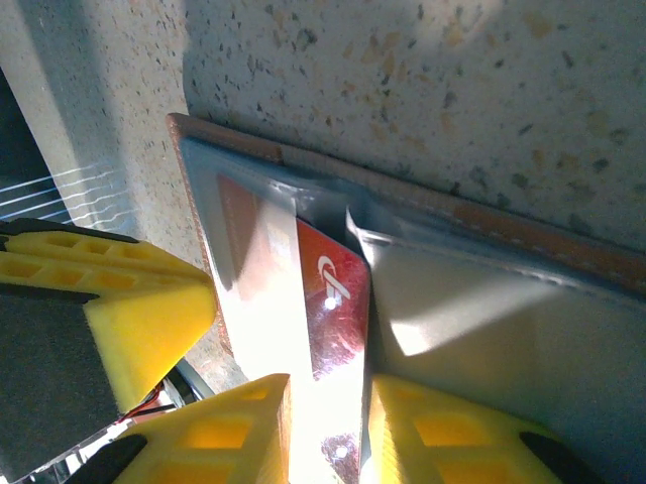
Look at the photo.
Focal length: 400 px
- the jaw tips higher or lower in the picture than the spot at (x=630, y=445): higher
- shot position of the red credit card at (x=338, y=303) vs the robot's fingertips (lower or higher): higher
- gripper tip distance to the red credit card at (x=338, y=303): 2.3 centimeters
